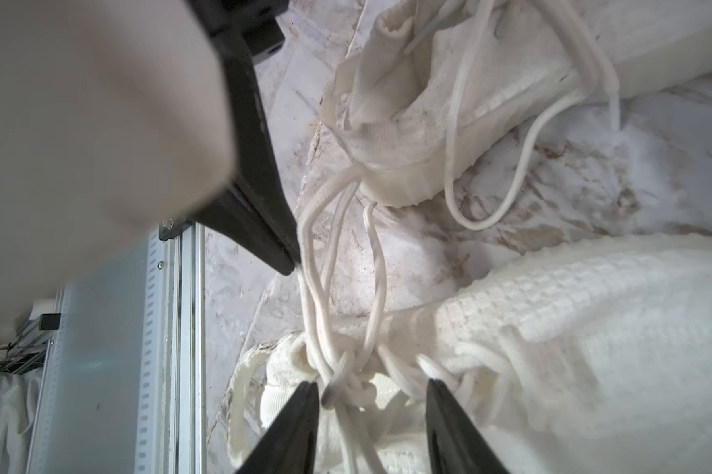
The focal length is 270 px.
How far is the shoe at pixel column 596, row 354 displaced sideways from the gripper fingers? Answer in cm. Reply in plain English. To line the gripper up with the shoe at pixel column 596, row 354, it needs to move 8.3cm right.
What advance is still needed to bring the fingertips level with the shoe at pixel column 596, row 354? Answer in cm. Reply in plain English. The axial distance from the jaws to the shoe at pixel column 596, row 354 is 1.0cm.
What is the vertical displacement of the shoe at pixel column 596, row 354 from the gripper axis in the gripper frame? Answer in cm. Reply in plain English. Aligning the fingers with the shoe at pixel column 596, row 354, as seen in the wrist camera, takes a vertical move of 0.7cm up.
